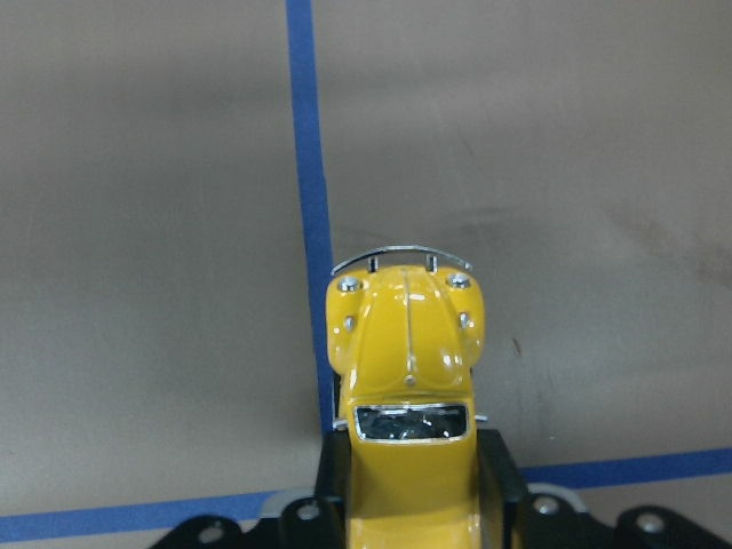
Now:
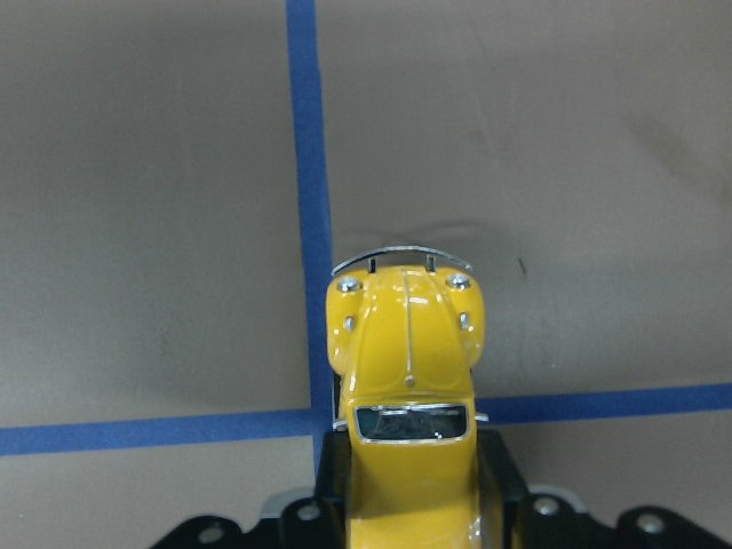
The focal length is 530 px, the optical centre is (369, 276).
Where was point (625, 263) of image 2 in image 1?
[612, 339]
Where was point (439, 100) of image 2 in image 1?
[433, 198]
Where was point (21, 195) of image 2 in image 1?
[62, 298]
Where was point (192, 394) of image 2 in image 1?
[216, 475]
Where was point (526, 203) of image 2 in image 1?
[517, 287]
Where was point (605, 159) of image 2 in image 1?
[587, 244]
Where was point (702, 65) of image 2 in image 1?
[671, 156]
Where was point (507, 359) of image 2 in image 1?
[507, 433]
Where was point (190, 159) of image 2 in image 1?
[211, 260]
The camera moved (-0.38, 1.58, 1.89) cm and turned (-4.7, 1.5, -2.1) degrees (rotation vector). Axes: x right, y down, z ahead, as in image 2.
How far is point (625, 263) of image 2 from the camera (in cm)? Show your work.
Same point in image 1: (612, 339)
Lens distortion: small
Corrected for the turn = (612, 339) rotated by (4.7, -1.5, 2.1) degrees = (592, 303)
Shift in y = 303 - 263 = 40 px
Pixels from centre = 303 - 276 = 27 px
Depth = (focal length * move down - pixels from centre * move ahead) / shift = (530 * 1.58 - 27 * 1.89) / 40 = (837.4 - 51.03) / 40 = 786.37 / 40 = 19.7 cm
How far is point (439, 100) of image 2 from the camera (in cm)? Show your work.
Same point in image 1: (433, 198)
Lens distortion: small
Corrected for the turn = (433, 198) rotated by (4.7, -1.5, 2.1) degrees = (423, 155)
Shift in y = 155 - 100 = 55 px
Pixels from centre = 155 - 276 = -121 px
Depth = (focal length * move down - pixels from centre * move ahead) / shift = (530 * 1.58 - (-121) * 1.89) / 55 = (837.4 - (-228.69)) / 55 = 1066.09 / 55 = 19.4 cm
